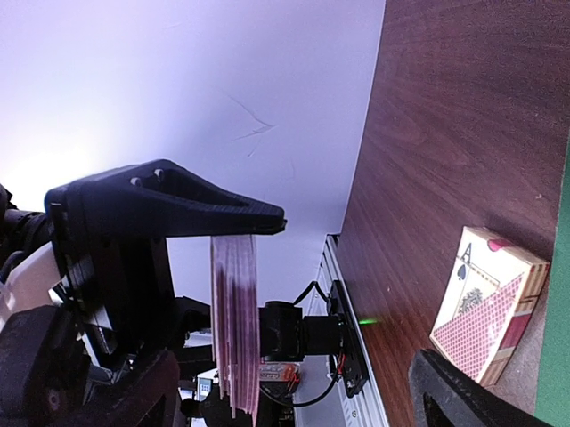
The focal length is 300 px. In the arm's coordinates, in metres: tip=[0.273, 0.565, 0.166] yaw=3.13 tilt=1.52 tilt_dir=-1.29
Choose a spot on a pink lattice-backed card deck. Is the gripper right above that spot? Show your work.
Pink lattice-backed card deck: pixel (497, 279)
Going straight down, the gripper lands at: (294, 372)
Gap right in the picture: about -0.006 m (measured in the arm's xy plane; from this camera angle, the point appears right of the landing spot)
Gap up in the picture: about 0.048 m
Picture right, in the arm's axes = (cos(yaw), sin(yaw)) = (cos(3.13), sin(3.13)) = (-1.000, 0.012)
Picture up, in the arm's axes = (-sin(yaw), cos(yaw)) = (-0.012, -1.000)
Move = gap right * picture right + gap up * picture up = -0.006 * (-1.000, 0.012) + 0.048 * (-0.012, -1.000) = (0.005, -0.048) m
Goal = tip + move = (0.273, 0.565) + (0.005, -0.048) = (0.278, 0.517) m
Length of the move = sqrt(0.005^2 + (-0.048)^2) = 0.048 m
Lined up (within 0.02 m)? 0.048 >= 0.02, so no
